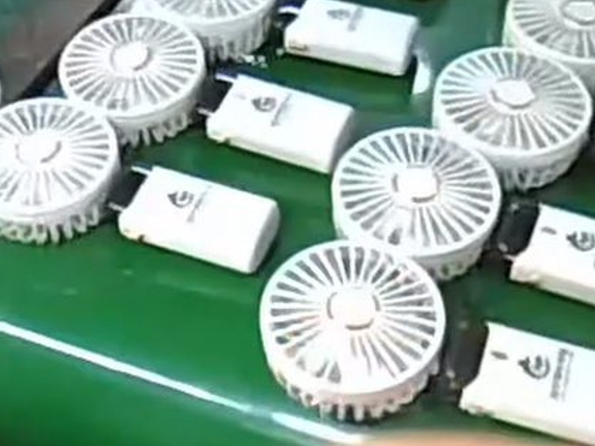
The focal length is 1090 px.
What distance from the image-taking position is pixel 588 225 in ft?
1.893

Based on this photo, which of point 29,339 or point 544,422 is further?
point 29,339

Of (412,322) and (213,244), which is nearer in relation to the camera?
(412,322)

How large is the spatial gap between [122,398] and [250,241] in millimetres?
120

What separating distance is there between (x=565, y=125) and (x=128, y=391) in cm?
29.4

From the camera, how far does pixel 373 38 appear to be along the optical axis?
705mm

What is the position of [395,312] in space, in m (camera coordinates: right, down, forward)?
(0.048, 0.044, 0.535)

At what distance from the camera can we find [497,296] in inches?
23.36

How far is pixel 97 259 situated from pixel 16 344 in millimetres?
68

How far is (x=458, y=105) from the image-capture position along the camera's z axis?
0.620 m

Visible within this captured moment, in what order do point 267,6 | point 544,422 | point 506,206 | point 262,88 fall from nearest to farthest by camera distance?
1. point 544,422
2. point 506,206
3. point 262,88
4. point 267,6

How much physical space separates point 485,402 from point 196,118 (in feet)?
0.861

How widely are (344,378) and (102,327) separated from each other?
0.603ft

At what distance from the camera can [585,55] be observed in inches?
25.96

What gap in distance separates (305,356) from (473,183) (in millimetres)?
142

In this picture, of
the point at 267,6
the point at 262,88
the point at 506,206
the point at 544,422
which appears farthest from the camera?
the point at 267,6

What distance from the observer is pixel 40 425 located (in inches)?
25.07

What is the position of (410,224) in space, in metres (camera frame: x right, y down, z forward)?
(0.059, 0.001, 0.573)

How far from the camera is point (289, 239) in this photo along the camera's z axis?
66.2cm

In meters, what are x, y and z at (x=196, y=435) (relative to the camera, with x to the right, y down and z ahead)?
(-0.058, 0.121, 0.618)

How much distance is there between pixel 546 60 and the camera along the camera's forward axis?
0.646m

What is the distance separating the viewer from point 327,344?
1.728 ft

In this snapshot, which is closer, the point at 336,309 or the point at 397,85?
the point at 336,309
